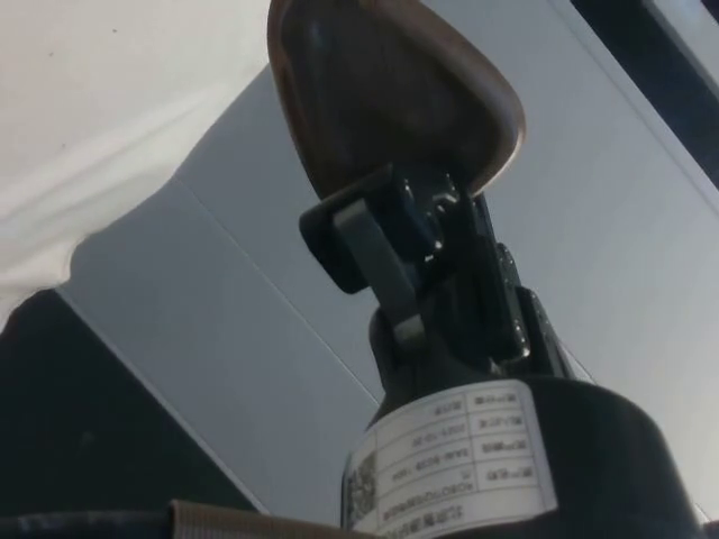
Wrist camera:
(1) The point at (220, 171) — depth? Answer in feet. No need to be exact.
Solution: 5
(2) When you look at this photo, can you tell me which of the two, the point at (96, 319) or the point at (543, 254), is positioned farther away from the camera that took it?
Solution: point at (96, 319)
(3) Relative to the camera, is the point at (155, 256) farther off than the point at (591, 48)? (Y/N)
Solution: Y
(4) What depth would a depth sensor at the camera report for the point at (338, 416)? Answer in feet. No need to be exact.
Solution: 5
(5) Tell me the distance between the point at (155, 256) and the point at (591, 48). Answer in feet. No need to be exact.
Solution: 3
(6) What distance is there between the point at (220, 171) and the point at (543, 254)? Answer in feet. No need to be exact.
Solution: 2
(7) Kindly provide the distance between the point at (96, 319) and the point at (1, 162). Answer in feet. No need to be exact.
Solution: 4
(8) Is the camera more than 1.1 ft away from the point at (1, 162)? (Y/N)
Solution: Y
